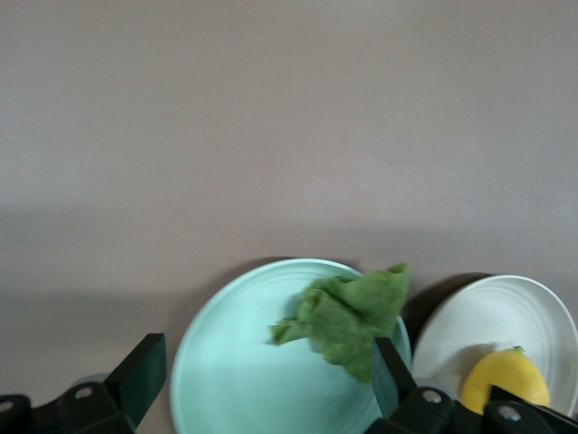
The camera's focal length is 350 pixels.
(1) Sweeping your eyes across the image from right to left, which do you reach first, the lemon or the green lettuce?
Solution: the lemon
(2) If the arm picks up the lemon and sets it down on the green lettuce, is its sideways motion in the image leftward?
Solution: yes
